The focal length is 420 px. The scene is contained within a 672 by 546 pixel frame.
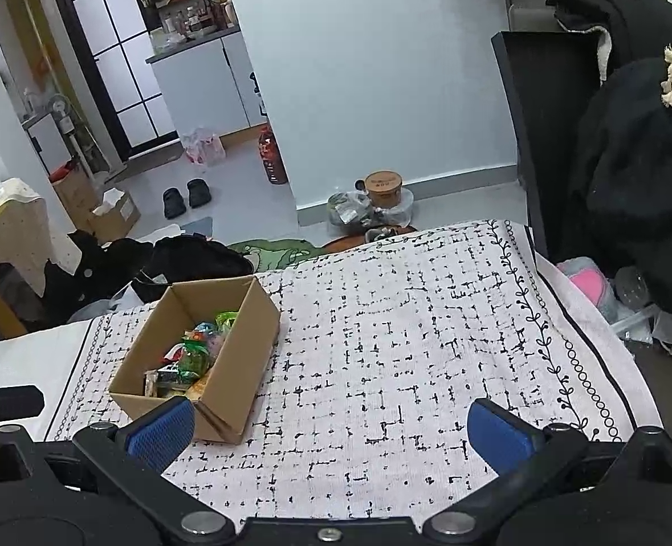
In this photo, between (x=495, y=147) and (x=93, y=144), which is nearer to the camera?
(x=495, y=147)

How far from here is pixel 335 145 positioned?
154.8cm

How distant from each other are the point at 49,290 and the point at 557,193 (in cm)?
158.8

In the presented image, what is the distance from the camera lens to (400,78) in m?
1.392

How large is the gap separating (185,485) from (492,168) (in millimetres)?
1569

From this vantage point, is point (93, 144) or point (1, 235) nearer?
point (1, 235)

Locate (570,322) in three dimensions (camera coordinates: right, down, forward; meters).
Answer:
(0.284, 0.057, 0.457)

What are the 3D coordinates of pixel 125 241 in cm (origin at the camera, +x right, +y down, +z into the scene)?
(-91.1, -14.4, 168.4)

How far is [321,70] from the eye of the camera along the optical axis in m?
1.367

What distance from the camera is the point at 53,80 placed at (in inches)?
98.62

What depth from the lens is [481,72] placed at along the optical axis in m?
1.368

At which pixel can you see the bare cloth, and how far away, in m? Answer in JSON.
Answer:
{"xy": [403, 354], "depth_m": 0.511}

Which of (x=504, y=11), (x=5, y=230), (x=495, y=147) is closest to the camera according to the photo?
(x=5, y=230)

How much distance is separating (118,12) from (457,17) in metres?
2.559

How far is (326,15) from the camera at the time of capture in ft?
4.058

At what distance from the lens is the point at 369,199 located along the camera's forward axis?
4.995 feet

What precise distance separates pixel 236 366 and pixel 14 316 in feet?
3.373

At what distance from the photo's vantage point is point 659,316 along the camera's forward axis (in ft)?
1.334
